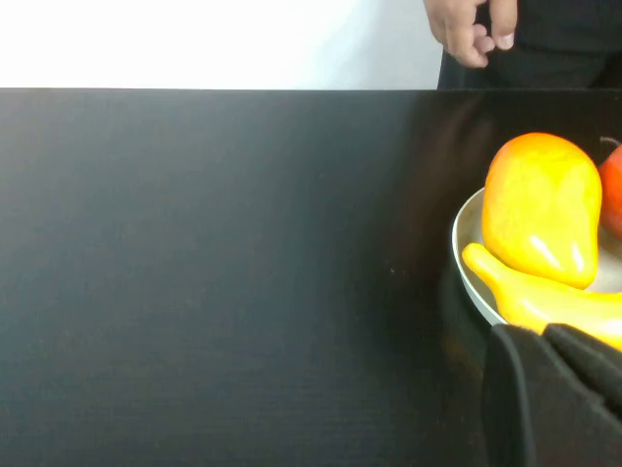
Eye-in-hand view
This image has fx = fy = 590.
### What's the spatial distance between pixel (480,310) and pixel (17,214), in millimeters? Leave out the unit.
301

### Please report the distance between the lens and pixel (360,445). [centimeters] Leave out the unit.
27.0

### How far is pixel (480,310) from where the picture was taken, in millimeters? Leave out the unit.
326

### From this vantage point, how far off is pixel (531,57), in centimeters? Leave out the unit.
60.2

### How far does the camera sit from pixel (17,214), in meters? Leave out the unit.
0.398

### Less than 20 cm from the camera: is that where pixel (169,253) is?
no

